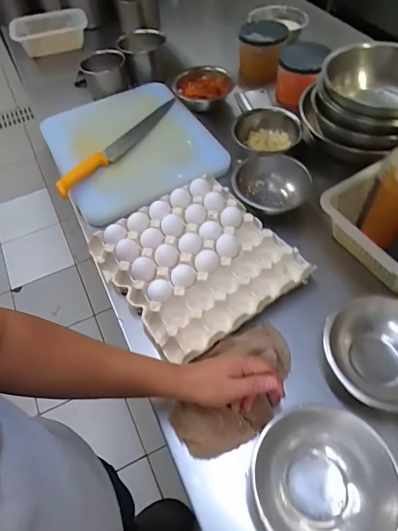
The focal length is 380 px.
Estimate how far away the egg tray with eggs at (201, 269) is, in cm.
68.1
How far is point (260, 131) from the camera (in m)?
0.845
